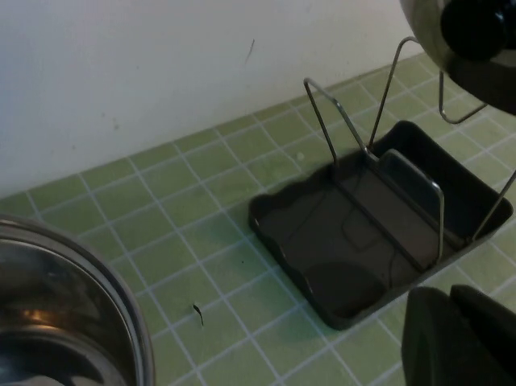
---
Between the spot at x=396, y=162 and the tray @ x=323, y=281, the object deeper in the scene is the spot at x=396, y=162.
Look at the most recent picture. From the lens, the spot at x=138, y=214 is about 48.7 cm away.
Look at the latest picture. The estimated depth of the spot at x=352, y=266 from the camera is 45.7 cm.
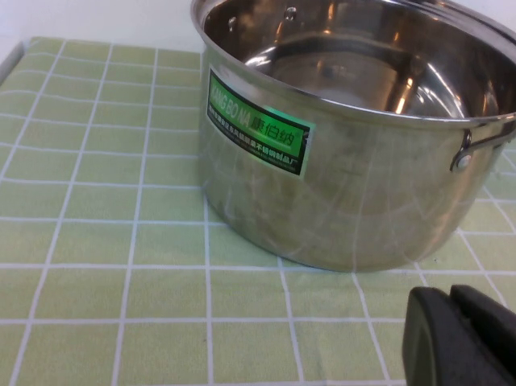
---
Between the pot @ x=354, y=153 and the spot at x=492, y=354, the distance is 19.1 cm.
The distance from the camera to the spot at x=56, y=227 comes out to 33.9 cm.
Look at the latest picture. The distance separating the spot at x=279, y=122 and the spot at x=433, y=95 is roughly 20.7 cm.
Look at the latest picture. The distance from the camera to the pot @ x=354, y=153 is 26.7 cm.
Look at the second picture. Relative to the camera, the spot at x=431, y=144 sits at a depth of 26.0 cm.
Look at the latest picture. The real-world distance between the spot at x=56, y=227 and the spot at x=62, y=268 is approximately 4.1 cm.
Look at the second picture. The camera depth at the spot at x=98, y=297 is 29.7 cm.
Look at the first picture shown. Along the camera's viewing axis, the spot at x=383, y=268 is 45.7 cm out.
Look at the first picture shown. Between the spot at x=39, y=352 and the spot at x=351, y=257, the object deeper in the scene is the spot at x=351, y=257.
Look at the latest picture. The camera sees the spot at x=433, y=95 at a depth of 42.0 cm.
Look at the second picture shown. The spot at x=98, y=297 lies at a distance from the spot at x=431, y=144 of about 21.2 cm.
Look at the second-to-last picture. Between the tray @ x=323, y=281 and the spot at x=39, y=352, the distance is 23.9 cm.
